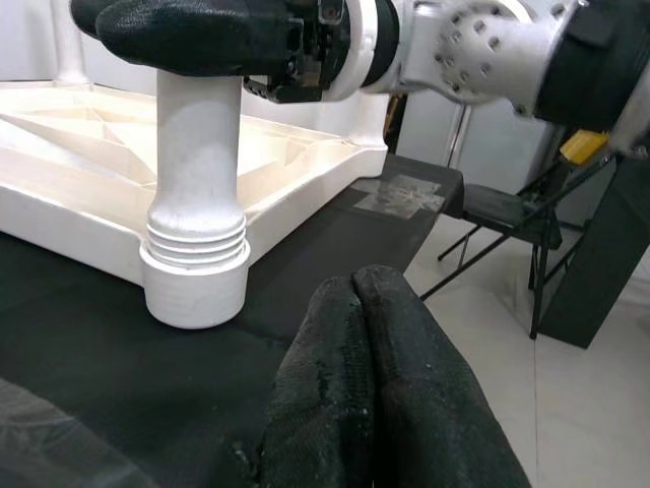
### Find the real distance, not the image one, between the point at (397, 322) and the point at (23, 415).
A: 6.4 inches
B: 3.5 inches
A

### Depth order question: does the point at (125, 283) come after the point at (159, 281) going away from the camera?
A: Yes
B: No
A

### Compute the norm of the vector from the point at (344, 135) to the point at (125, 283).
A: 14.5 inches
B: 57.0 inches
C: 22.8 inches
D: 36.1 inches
A

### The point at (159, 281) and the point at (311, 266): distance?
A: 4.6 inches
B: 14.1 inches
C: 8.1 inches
A

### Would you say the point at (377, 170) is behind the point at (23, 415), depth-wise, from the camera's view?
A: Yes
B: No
A

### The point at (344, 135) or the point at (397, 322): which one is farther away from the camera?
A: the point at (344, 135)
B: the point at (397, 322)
A

